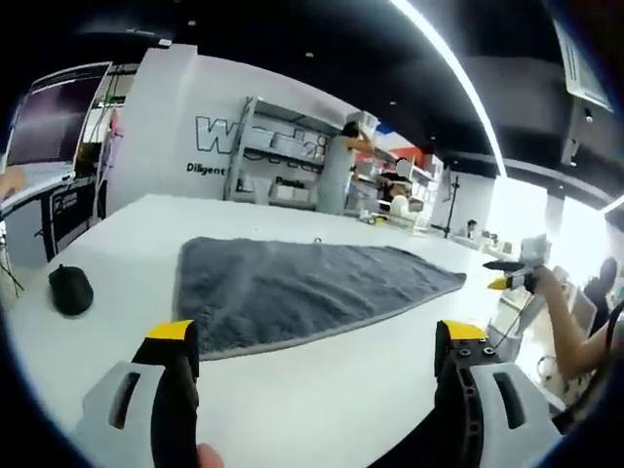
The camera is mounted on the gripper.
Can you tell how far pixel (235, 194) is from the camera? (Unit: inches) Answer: I'd say 86 inches.
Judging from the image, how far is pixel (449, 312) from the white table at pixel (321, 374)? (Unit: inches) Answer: About 12 inches, straight-line.
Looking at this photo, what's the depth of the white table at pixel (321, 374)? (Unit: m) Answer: Maybe 0.16 metres.
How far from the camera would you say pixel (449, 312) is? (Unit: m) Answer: I'd estimate 0.31 metres.
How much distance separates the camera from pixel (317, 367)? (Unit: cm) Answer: Maybe 17 centimetres.
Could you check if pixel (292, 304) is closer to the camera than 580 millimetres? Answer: Yes
